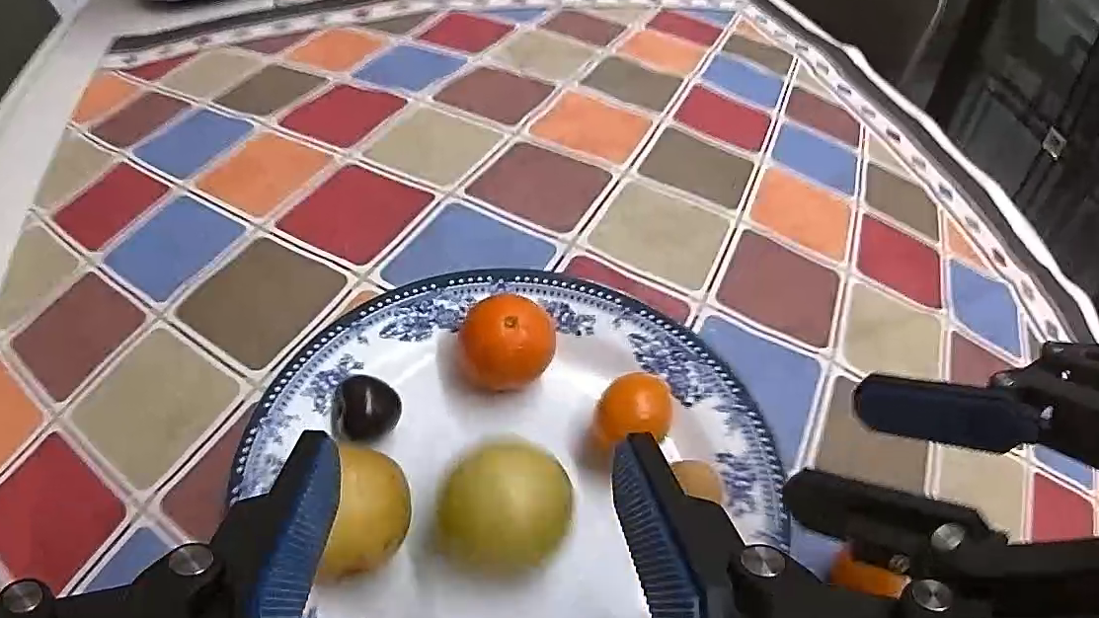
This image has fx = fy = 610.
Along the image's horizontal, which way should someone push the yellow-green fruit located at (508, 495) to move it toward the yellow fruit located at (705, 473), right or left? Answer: right
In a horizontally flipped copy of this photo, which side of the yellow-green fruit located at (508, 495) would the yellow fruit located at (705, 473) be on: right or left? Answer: left
